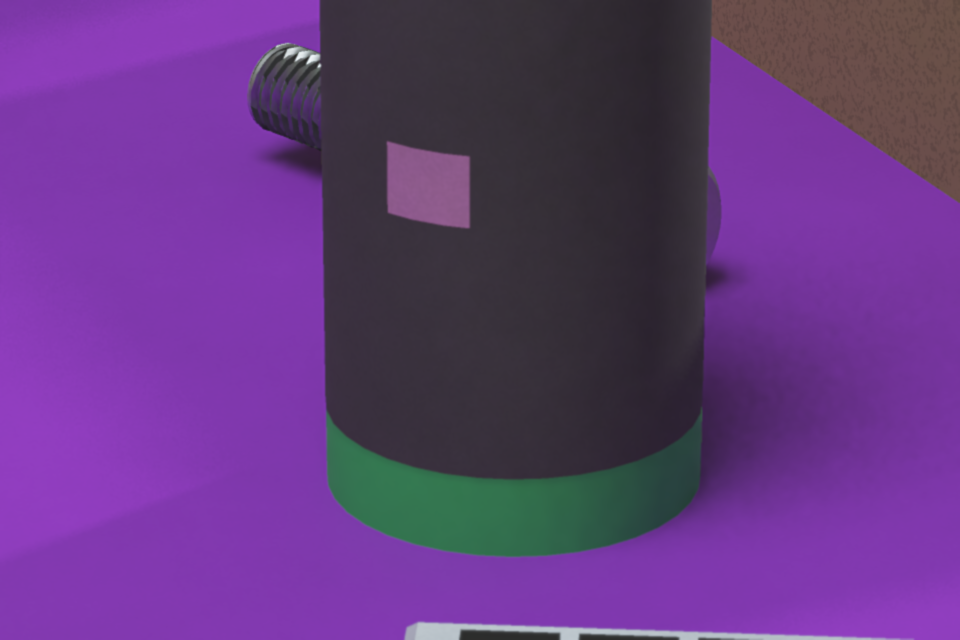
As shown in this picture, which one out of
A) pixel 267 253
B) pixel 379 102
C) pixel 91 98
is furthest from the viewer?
pixel 91 98

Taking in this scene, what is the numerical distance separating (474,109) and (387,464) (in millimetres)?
71

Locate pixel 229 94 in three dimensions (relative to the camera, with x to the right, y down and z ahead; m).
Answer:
(-0.056, -0.050, 0.962)

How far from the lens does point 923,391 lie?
2.678 ft

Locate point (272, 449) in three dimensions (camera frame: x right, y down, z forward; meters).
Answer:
(-0.038, 0.024, 0.793)

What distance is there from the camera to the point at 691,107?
0.738 metres

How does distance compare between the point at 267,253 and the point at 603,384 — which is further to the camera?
the point at 267,253

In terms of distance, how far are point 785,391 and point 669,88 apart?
0.104 m

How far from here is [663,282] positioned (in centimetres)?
74.4

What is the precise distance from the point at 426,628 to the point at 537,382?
0.060 m

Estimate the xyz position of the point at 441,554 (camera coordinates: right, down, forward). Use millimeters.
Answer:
(-7, 41, 753)

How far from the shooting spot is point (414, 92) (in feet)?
2.371

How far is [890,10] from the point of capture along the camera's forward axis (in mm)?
917

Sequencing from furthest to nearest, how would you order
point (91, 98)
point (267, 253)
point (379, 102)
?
point (91, 98) > point (267, 253) > point (379, 102)

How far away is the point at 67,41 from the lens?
3.260 ft

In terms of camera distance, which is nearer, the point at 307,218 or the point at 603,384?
the point at 603,384

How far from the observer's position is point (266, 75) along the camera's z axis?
2.994 ft

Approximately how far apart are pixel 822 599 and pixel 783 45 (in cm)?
25.2

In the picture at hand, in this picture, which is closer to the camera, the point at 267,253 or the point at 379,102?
the point at 379,102

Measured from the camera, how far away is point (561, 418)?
74.3cm

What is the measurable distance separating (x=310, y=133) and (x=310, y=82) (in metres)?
0.011

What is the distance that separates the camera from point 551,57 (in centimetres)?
71.6
